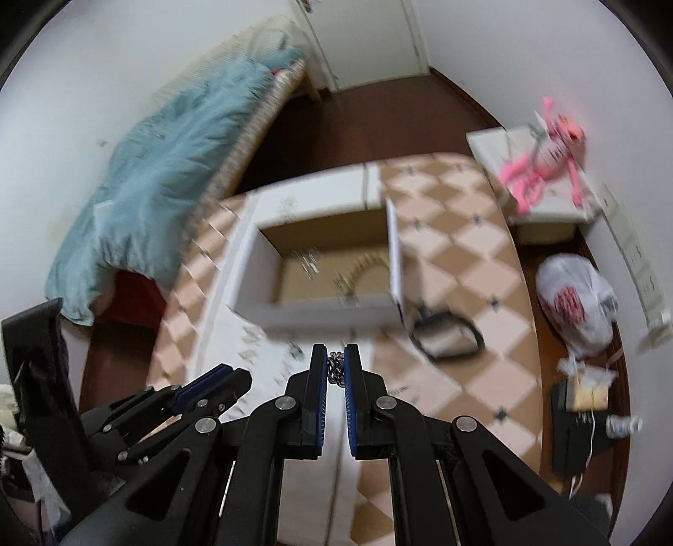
> Quick sanity check: the spot at pixel (537, 224) more than 1000 millimeters out from the camera?
A. No
B. Yes
A
> What's nearer the camera in this picture, the spot at pixel (313, 95) or the spot at pixel (157, 248)?
A. the spot at pixel (157, 248)
B. the spot at pixel (313, 95)
A
> Give the depth of the spot at pixel (149, 145) relative to the camera.
A. 192 millimeters
B. 361 millimeters
C. 676 millimeters
D. 1268 millimeters
D
> depth from camera for the spot at pixel (255, 198)
A. 493 millimeters
B. 834 millimeters
A
> Is the spot at pixel (261, 424) or is the spot at pixel (162, 247) the farther one from the camera?
A. the spot at pixel (261, 424)
B. the spot at pixel (162, 247)
B
> Please give distance of the spot at pixel (157, 248) from the spot at pixel (162, 247). In millimetres, please.
12 millimeters
